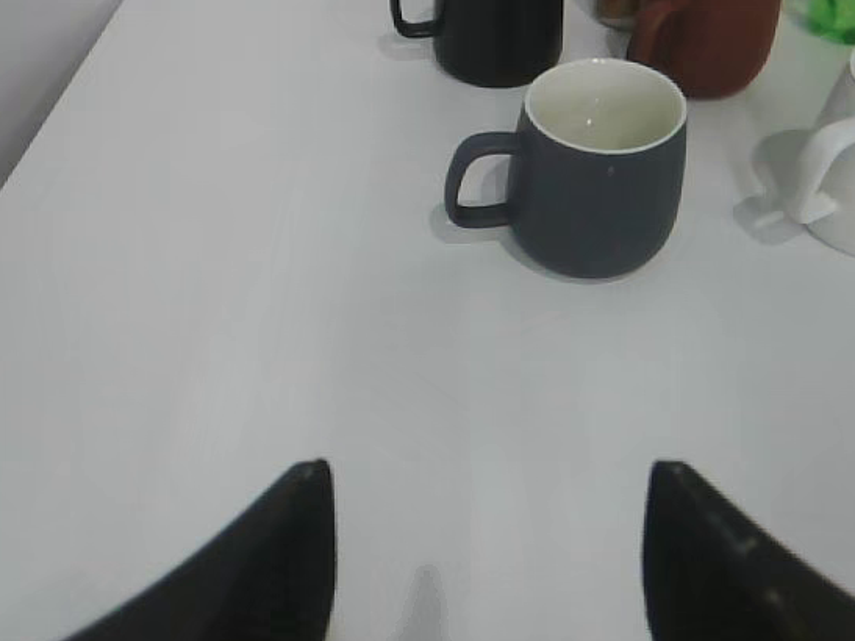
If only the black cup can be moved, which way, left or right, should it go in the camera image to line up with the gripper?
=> left
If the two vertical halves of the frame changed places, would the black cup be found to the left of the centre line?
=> yes
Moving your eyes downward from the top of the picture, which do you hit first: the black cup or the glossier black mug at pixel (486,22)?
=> the glossier black mug
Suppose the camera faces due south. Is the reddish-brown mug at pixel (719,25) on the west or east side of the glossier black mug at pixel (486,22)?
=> west
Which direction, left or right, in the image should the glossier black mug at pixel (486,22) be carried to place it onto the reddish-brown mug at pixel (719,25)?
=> right
